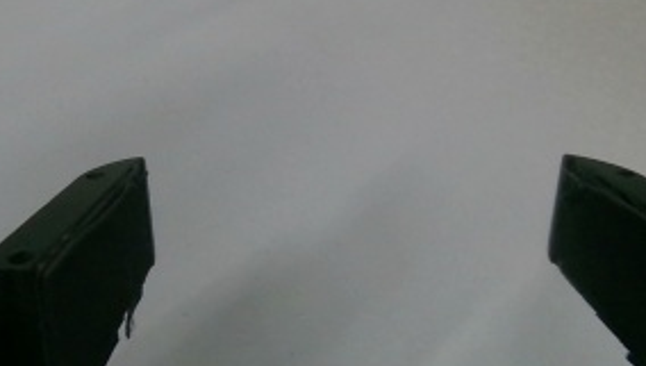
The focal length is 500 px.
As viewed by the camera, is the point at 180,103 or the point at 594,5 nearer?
the point at 180,103

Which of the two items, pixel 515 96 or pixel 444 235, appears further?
pixel 515 96

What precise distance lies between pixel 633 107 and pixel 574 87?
0.075ft

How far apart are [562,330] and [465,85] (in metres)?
0.092

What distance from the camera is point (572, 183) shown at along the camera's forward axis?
0.091 m

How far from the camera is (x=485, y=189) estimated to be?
0.165 m

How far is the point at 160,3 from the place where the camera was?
19.5cm

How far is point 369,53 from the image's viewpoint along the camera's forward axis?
0.632ft

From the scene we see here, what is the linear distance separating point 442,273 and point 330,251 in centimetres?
3.3

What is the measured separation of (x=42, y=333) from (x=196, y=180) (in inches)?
3.76

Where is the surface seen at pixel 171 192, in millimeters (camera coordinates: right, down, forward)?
(-47, 3, 152)

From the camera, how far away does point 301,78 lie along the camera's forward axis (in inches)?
7.16

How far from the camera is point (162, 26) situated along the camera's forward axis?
0.619 feet

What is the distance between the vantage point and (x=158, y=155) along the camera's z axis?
0.518ft

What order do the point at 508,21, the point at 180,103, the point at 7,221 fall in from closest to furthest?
the point at 7,221 → the point at 180,103 → the point at 508,21

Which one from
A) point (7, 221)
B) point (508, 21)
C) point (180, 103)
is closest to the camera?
point (7, 221)

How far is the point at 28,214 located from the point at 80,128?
0.034 metres

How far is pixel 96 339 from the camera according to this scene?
7.3 centimetres

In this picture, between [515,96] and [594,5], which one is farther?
[594,5]

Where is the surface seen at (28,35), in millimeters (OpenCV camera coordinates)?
(-112, -56, 179)

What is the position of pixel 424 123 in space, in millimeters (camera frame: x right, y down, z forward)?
(36, -21, 177)

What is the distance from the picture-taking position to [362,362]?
13.2 cm
